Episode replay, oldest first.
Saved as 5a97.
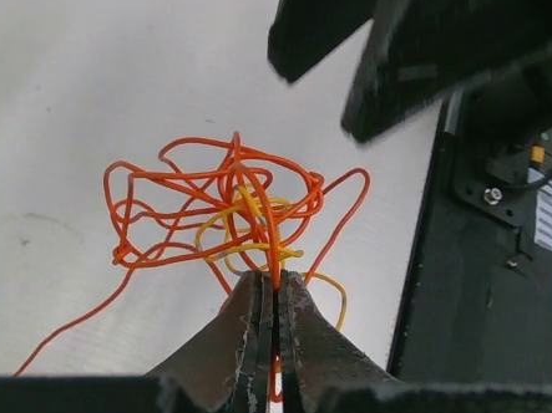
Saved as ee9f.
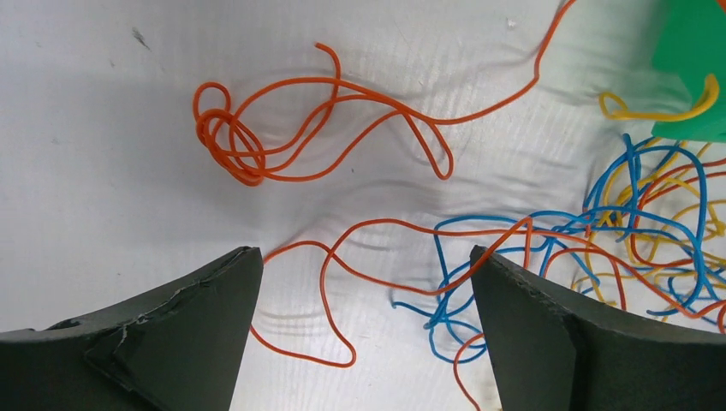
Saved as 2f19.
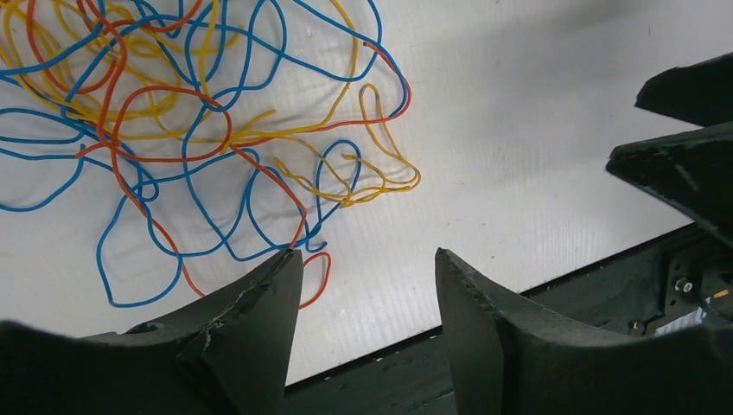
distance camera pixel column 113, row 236 I'd say 20.1 cm.
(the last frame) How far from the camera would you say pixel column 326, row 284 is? Approximately 24.7 cm.
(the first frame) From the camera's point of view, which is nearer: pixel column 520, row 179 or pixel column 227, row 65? Pixel column 227, row 65 is closer.
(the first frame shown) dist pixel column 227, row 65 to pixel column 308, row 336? approx 32.7 cm
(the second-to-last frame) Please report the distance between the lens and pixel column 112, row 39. 13.0 cm, roughly.
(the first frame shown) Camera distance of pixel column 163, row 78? Around 37.0 cm.
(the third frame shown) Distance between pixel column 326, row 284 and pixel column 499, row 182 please They're about 13.5 cm apart.
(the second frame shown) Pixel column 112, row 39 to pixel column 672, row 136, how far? That's roughly 21.1 cm.
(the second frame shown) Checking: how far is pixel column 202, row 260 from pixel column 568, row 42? 18.2 cm
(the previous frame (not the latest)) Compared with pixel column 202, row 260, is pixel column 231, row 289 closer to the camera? yep
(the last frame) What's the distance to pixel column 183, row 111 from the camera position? That's 19.0 cm.
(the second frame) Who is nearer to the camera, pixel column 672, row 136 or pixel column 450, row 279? Pixel column 672, row 136 is the nearer one.
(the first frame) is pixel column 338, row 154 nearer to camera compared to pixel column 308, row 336 nope
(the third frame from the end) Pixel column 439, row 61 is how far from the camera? Its depth is about 14.9 cm.
